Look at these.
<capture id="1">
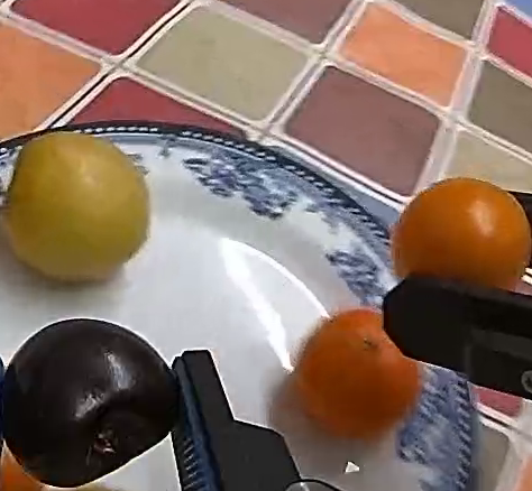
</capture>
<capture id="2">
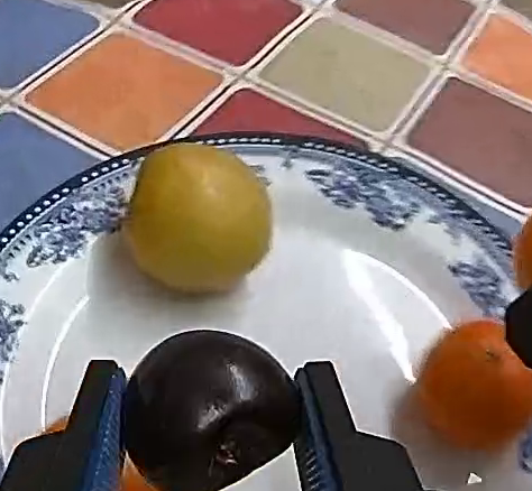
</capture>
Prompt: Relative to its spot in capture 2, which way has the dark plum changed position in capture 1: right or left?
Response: Left

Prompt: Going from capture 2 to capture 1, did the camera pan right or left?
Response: Right

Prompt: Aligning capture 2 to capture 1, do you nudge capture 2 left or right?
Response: Left

